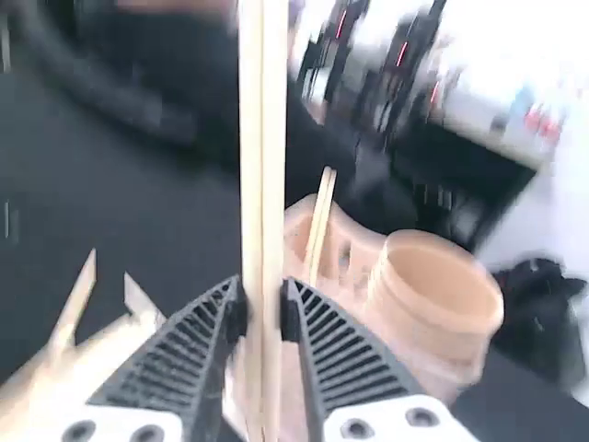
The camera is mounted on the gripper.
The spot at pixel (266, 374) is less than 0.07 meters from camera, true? Nope.
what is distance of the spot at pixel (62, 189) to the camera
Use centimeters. Around 43.8 centimeters.
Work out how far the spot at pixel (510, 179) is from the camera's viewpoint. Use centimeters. Around 117.0 centimeters.
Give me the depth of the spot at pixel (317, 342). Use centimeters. Around 9.4 centimeters.
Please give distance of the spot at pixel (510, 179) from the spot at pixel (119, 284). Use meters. Around 1.119 meters.
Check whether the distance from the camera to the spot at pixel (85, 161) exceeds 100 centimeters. Nope.
